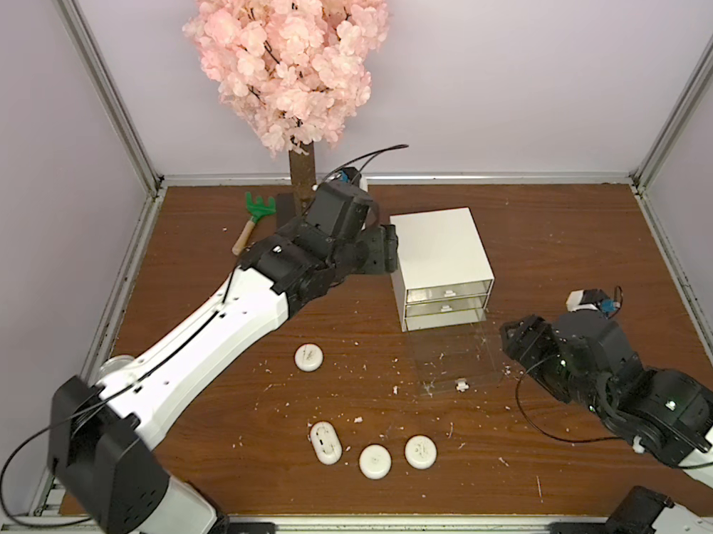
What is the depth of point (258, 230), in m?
1.15
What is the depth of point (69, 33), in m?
0.94
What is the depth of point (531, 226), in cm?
115.2
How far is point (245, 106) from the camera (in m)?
0.88
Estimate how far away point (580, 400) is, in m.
0.59
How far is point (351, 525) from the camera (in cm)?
78.2
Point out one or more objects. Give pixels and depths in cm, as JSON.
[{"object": "clear bottom drawer", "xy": [445, 362], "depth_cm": 93.9}, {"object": "white round earphone case", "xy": [421, 448], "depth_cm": 82.0}, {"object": "pink blossom artificial tree", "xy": [288, 15], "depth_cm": 66.6}, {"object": "white oval earphone case", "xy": [327, 442], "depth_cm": 83.0}, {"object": "white round earphone case bottom", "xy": [375, 461], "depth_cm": 81.2}]
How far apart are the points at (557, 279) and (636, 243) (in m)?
0.21
